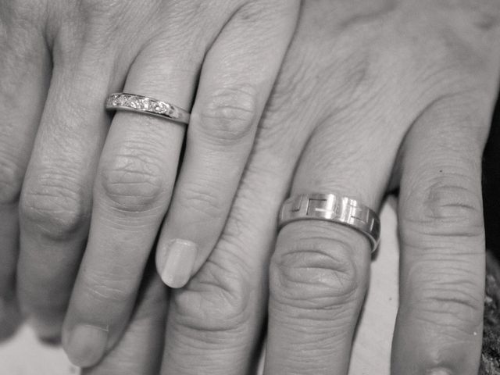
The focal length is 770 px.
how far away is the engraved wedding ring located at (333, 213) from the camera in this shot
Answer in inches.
Approximately 6.8 in.
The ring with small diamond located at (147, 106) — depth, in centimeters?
Close to 17.2 cm.
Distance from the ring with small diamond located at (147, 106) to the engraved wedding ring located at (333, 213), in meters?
Looks like 0.048 m.
